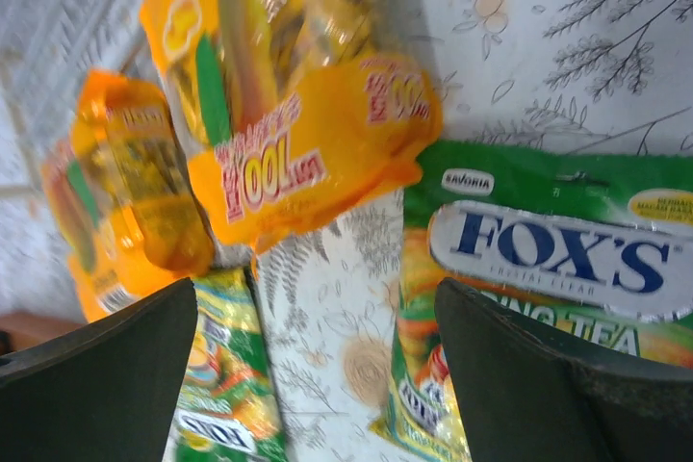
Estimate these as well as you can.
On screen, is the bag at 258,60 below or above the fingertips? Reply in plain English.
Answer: The bag at 258,60 appears above the fingertips in the photo.
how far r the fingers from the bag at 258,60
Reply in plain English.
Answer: Around 105 mm, I'd say.
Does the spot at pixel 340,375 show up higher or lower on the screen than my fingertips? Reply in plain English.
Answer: In the picture, the spot at pixel 340,375 appears lower than the fingertips.
